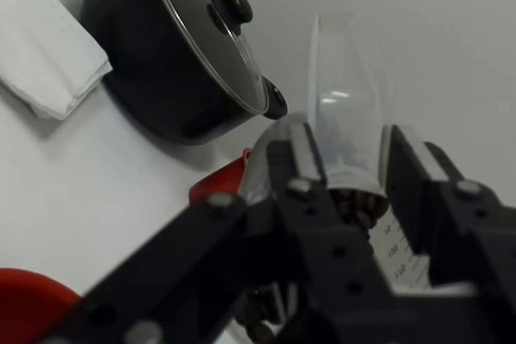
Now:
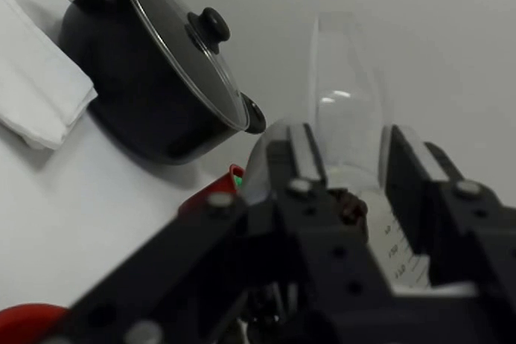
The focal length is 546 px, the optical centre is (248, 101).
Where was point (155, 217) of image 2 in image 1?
[165, 198]
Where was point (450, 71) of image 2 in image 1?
[486, 67]
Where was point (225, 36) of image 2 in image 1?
[248, 18]
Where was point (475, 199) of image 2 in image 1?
on the gripper
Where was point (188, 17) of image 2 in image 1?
out of view
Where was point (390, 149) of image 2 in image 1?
on the gripper
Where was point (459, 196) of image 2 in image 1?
on the gripper
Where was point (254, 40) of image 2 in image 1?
[284, 25]
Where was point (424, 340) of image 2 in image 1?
on the gripper
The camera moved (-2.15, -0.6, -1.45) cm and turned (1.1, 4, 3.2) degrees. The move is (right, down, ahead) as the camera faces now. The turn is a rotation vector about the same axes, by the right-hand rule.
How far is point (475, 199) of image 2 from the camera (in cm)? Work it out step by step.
Match in image 1: it moves with the camera, so can't triangulate
Depth by eye: about 12.4 cm
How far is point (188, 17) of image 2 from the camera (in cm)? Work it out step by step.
Match in image 1: out of view, so can't triangulate
Depth by eye: about 64.8 cm
